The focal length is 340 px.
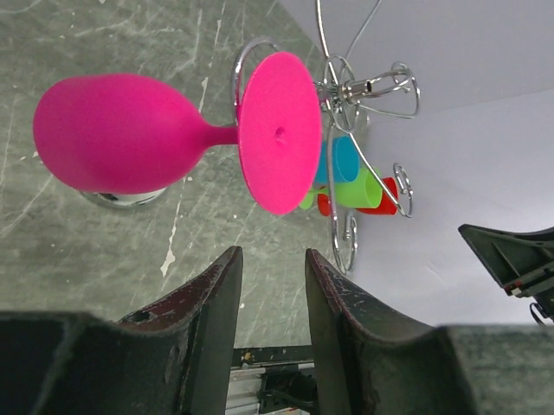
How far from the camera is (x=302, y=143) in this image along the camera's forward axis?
17.8 cm

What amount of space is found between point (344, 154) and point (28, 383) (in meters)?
0.594

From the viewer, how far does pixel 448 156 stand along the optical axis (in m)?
0.919

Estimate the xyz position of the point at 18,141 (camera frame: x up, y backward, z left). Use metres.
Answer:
(0.072, -0.354, 0.272)

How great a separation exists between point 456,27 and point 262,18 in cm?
40.2

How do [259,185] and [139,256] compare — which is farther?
[139,256]

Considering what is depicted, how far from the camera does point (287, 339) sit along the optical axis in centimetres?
70.2

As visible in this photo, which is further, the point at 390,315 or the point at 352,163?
the point at 352,163

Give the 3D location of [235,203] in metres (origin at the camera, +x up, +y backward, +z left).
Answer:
(0.011, -0.599, 0.073)

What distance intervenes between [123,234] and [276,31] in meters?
0.530

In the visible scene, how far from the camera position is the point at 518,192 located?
0.795 m

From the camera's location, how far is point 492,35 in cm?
69.6

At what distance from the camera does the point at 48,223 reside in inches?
14.66

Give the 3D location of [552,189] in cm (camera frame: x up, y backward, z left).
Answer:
(4.5, -75.7, -62.5)

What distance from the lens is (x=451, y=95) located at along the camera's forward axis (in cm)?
90.2

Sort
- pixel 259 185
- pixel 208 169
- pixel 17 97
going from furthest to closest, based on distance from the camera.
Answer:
pixel 208 169, pixel 17 97, pixel 259 185

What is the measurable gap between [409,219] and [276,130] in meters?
0.859

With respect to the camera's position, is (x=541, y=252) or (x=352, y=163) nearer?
(x=541, y=252)

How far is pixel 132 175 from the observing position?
0.202m

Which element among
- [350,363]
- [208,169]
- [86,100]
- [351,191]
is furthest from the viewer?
[351,191]

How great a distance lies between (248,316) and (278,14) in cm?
62.1

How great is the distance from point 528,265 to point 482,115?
644mm

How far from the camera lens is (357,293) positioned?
0.091 m
